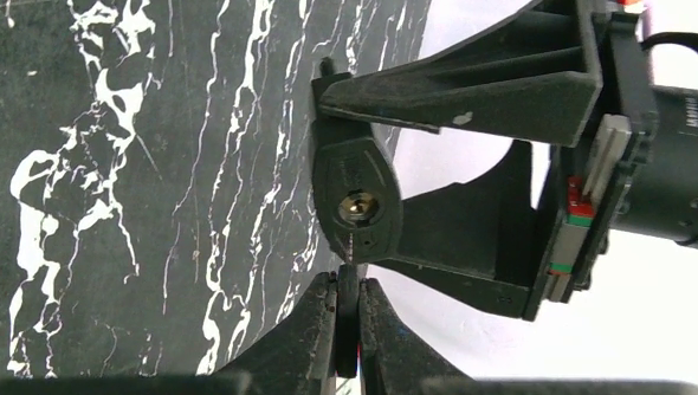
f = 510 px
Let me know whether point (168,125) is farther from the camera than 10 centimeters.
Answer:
Yes
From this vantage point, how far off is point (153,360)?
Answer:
I'd say 29.2 centimeters.
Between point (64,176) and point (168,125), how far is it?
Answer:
Roughly 6.4 centimeters in a straight line.
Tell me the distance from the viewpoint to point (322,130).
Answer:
Depth: 16.5 centimeters.
